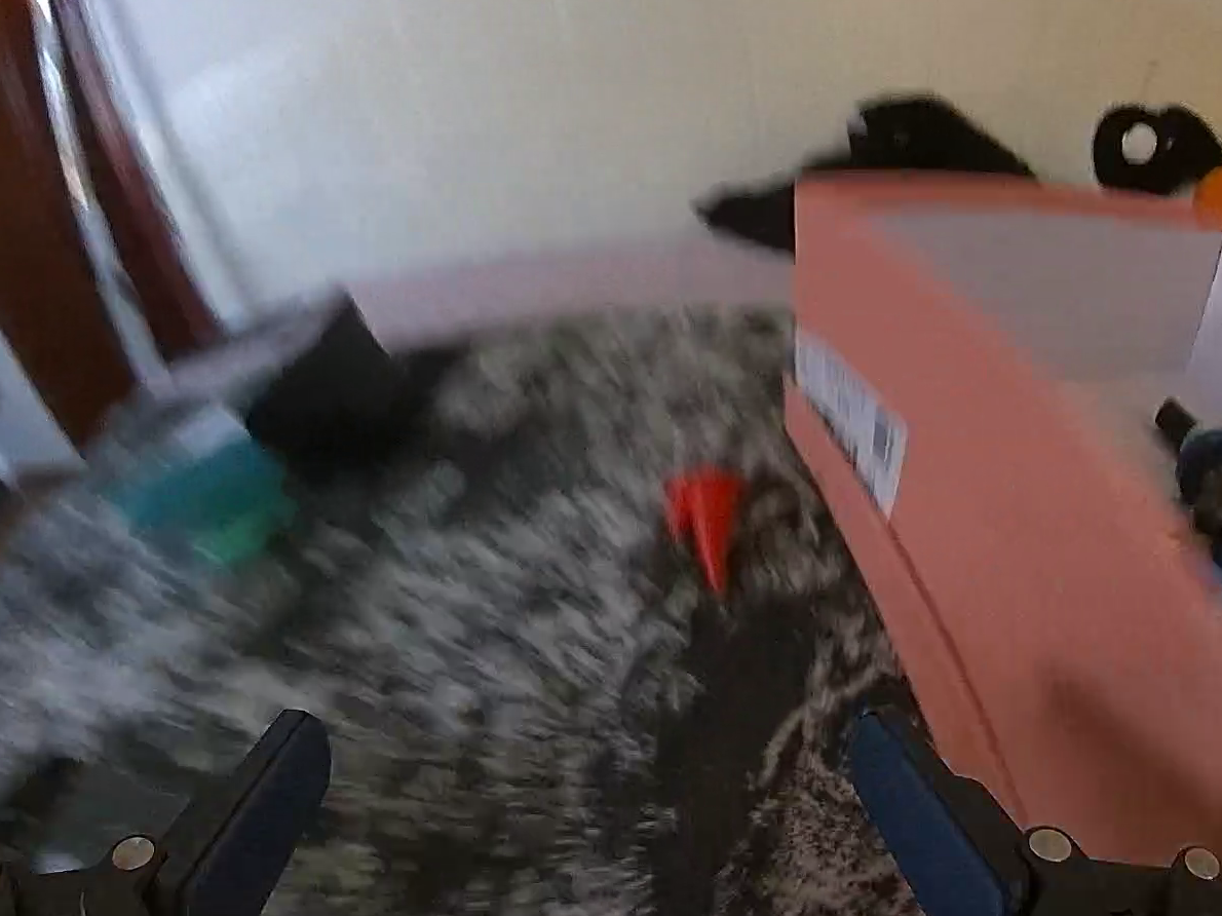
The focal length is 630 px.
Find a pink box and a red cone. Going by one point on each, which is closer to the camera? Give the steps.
Pink box: at (1017, 496), depth ≈ 13.5 cm
Red cone: at (709, 511), depth ≈ 26.8 cm
Compare the depths: 13.5 < 26.8
Closer to the camera: pink box
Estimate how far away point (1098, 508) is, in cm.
10.3
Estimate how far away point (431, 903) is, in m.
0.186
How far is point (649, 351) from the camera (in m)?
0.386
